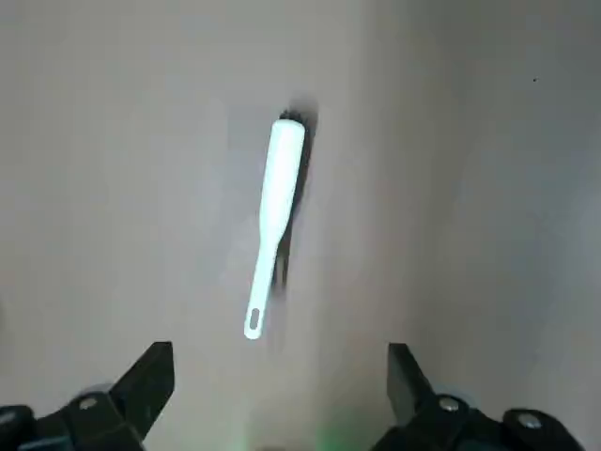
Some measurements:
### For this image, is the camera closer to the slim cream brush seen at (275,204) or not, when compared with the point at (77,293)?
yes

